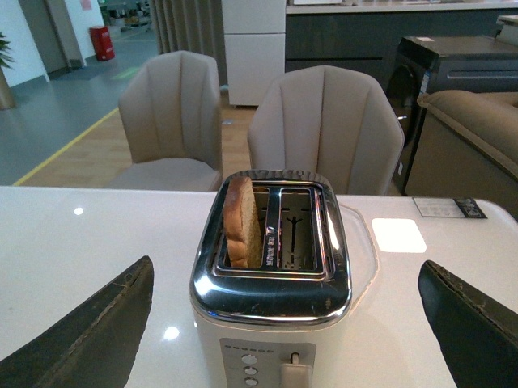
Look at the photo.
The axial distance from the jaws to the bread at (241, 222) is 20 cm.
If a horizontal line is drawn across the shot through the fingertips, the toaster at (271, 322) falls below it.
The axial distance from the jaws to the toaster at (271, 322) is 10 cm.
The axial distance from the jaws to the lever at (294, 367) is 10 cm.
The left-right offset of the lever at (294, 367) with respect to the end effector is 2 cm to the right.
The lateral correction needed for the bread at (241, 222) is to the left.
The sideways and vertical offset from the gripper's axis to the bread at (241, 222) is 3 cm to the left and 12 cm down.
